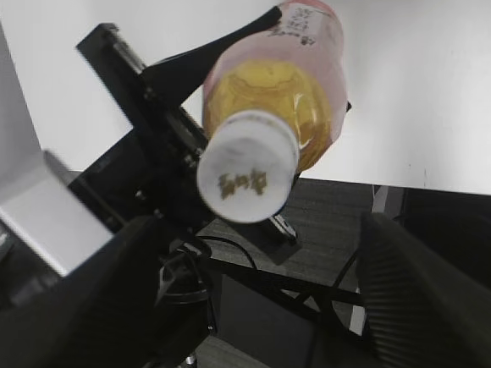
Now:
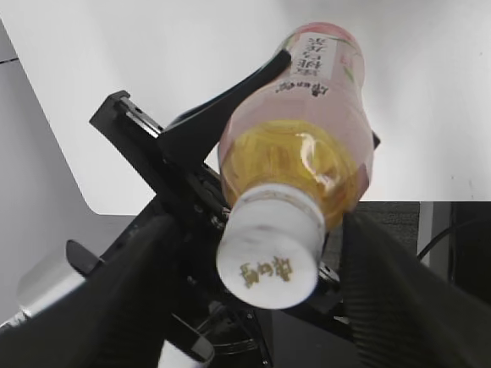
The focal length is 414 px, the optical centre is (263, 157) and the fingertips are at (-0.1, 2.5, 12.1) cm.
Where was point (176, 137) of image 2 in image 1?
[161, 72]
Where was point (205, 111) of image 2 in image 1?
[193, 51]
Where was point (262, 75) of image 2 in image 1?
[258, 25]
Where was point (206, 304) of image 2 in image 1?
[167, 242]
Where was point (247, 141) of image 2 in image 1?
[237, 75]
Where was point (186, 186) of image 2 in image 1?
[163, 124]
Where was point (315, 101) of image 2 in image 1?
[303, 48]
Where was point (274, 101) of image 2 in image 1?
[265, 44]
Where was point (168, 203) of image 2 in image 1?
[143, 138]
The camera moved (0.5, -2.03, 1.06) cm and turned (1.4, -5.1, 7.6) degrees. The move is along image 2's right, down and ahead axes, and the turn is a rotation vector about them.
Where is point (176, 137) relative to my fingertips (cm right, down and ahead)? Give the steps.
In image 1: (161, 72)
Lens distortion: small
With the camera's turn undone = (161, 72) rotated by (-1.4, 5.1, -7.6) degrees = (190, 95)
Shift in y = 95 − 137 = -42 px
Pixels from centre = 95 − 157 = -62 px
Depth = (focal length × move down − pixels from centre × move ahead) / shift = (414 × (-2.03) − (-62) × 1.06) / (-42) = (-840.42 − (-65.72)) / (-42) = -774.7 / (-42) = 18.4 cm
Right of the camera = (x − centre x) × depth / focal length = (176 − 263) × 18.4 / 414 = -3.9 cm
Down from the camera = (y − centre y) × depth / focal length = (137 − 157) × 18.4 / 414 = -0.9 cm
From the fingertips = (right, down, depth) − fingertips = (-3.9, -0.9, 18.4) − (-0.1, 2.5, 12.1) = (-3.8, -3.4, 6.3) cm
If I closed now, would that point be between the fingertips? no
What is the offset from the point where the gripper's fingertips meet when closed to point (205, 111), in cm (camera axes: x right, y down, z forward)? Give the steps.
In image 1: (193, 51)
Lens distortion: small
With the camera's turn undone = (193, 51) rotated by (-1.4, 5.1, -7.6) degrees = (218, 70)
Shift in y = 70 − 111 = -41 px
Pixels from centre = 70 − 157 = -87 px
Depth = (focal length × move down − pixels from centre × move ahead) / shift = (414 × (-2.03) − (-87) × 1.06) / (-41) = (-840.42 − (-92.22)) / (-41) = -748.2 / (-41) = 18.2 cm
Right of the camera = (x − centre x) × depth / focal length = (205 − 263) × 18.2 / 414 = -2.5 cm
Down from the camera = (y − centre y) × depth / focal length = (111 − 157) × 18.2 / 414 = -2.0 cm
From the fingertips = (right, down, depth) − fingertips = (-2.5, -2.0, 18.2) − (-0.1, 2.5, 12.1) = (-2.4, -4.5, 6.1) cm
If I closed now, would that point be between the fingertips? no
